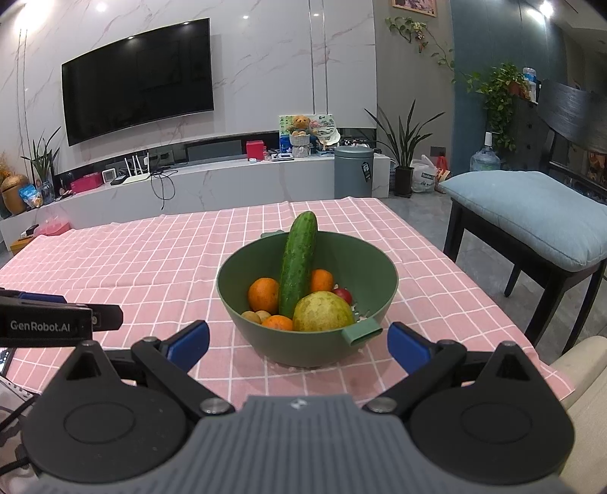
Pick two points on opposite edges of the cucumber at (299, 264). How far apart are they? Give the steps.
Physical span ~ 3.7 cm
Edges: (281, 262), (312, 266)
Span in pixels = sqrt((312 - 281)**2 + (266 - 262)**2) = 31 px
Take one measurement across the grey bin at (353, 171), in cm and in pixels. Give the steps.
Physical span ~ 23.9 cm
Edges: (334, 171), (373, 171)
Span in pixels = 373 - 334 = 39 px
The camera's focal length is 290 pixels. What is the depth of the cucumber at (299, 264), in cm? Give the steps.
Distance = focal length * physical span / span in pixels = 290 * 3.7 / 31 = 34.6 cm
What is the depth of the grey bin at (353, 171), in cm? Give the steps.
Distance = focal length * physical span / span in pixels = 290 * 23.9 / 39 = 177.7 cm
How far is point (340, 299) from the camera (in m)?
0.275
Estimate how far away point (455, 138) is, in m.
2.074
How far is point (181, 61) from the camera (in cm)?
145.6
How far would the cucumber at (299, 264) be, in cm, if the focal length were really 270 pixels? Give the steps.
Distance = focal length * physical span / span in pixels = 270 * 3.7 / 31 = 32.2 cm
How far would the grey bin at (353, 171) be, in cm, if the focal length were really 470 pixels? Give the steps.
Distance = focal length * physical span / span in pixels = 470 * 23.9 / 39 = 288.0 cm
